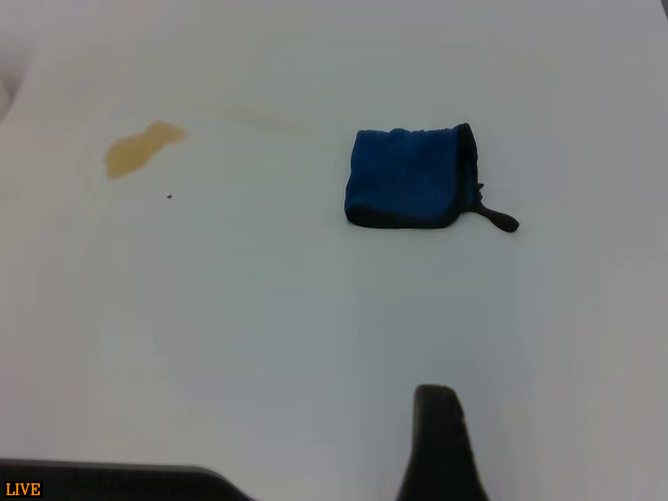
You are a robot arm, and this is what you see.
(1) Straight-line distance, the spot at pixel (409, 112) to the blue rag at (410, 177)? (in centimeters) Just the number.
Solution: 9.4
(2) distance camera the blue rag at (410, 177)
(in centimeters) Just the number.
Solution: 58.5
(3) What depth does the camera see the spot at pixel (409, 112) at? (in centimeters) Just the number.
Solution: 64.4
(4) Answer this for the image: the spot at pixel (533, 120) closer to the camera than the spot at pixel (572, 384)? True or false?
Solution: False
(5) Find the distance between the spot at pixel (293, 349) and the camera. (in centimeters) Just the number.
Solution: 50.9
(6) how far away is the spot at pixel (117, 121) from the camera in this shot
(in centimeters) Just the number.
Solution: 65.0
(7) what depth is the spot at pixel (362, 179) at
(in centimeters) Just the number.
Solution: 58.5
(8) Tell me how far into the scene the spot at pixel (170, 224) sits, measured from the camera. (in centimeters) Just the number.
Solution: 57.9
